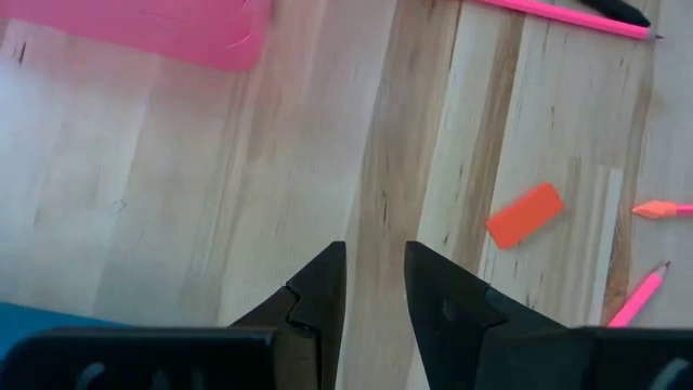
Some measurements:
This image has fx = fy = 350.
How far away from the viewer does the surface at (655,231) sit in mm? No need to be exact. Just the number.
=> 237
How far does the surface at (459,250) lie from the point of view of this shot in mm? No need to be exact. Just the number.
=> 224
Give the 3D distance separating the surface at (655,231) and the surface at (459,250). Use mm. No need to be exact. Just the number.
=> 140
